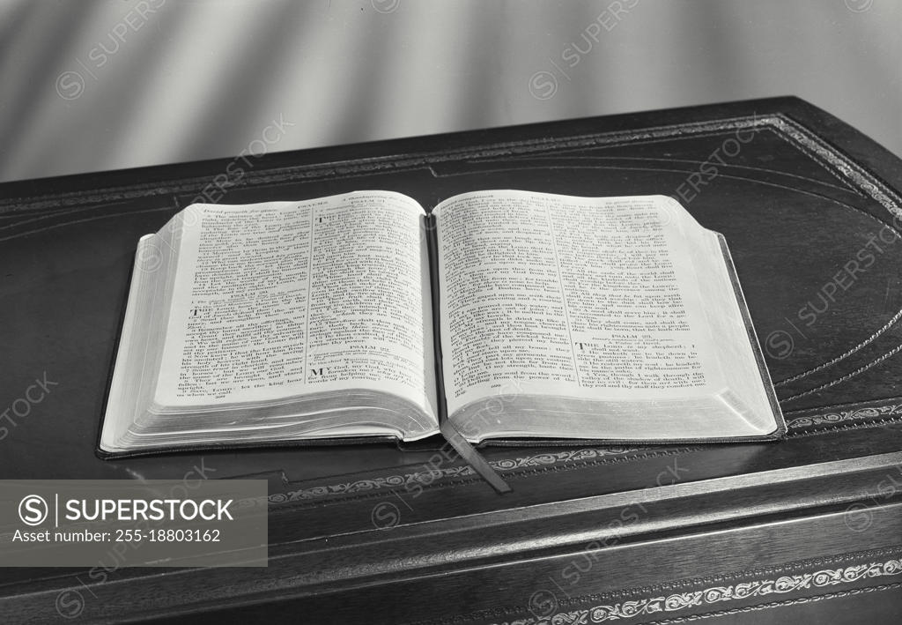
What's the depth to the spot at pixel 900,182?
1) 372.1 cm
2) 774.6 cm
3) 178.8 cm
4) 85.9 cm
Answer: 4
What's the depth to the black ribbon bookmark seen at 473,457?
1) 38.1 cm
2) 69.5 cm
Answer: 2
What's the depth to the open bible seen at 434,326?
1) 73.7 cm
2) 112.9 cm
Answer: 1
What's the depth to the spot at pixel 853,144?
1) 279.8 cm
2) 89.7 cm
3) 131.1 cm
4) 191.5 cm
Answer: 2
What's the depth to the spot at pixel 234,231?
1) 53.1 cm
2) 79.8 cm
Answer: 2
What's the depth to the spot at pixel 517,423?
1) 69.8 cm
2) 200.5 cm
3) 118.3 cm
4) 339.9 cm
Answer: 1
